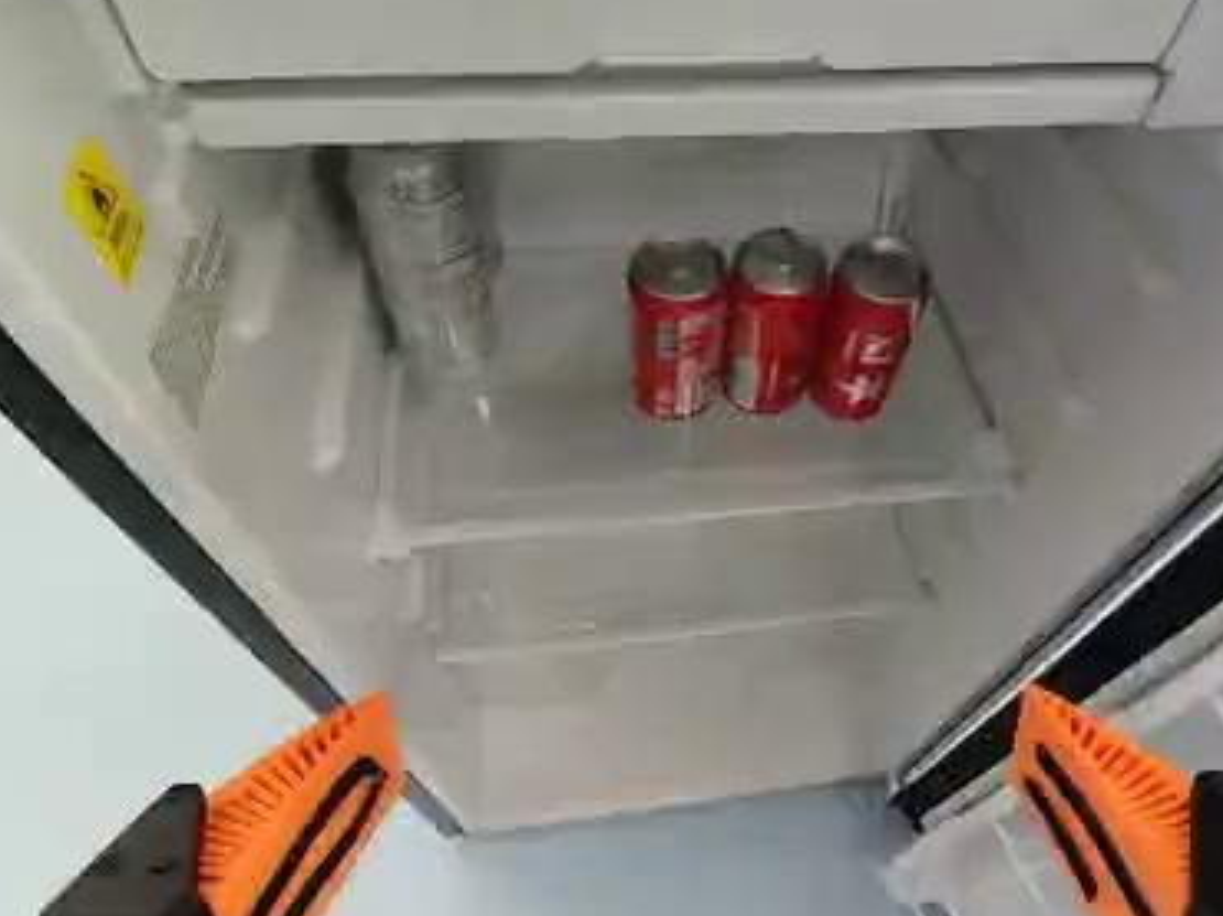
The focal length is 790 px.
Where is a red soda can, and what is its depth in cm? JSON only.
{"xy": [781, 276], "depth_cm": 43.9}
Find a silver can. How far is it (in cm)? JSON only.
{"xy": [421, 216], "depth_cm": 41.2}
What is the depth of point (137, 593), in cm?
84.9
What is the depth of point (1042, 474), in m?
0.475
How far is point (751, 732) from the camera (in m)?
0.788
